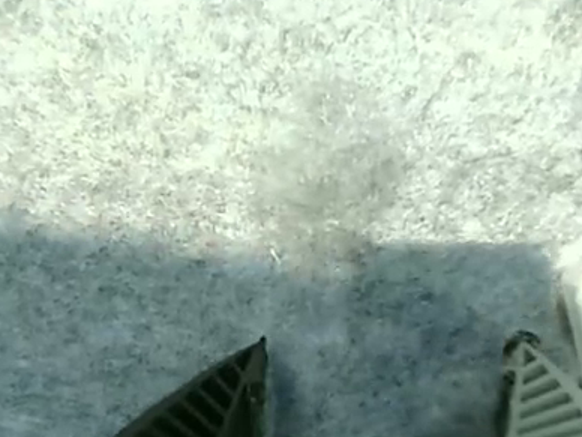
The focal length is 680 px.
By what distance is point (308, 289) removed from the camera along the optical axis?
0.13 metres

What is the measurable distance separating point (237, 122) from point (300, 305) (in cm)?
3.6

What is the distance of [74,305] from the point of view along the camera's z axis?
0.426ft

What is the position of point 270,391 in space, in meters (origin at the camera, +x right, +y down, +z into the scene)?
(-0.004, 0.034, 0.130)

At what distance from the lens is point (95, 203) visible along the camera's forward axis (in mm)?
125

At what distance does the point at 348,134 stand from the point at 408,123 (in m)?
0.01

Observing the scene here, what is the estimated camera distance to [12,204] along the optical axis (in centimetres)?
12.6

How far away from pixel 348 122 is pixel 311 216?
1.8 cm

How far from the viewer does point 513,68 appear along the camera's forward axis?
116 mm

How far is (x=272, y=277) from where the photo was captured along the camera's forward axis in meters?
0.13

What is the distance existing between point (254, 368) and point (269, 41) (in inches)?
2.22

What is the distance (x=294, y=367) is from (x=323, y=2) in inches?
2.61

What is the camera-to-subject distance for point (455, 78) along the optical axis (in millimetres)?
117

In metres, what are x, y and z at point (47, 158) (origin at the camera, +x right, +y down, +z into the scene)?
(-0.044, -0.011, 0.124)

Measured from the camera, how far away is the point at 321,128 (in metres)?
0.12

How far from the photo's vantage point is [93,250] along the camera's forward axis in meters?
0.13

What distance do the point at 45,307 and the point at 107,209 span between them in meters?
0.02

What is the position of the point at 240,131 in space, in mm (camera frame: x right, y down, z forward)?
(-9, -15, 121)
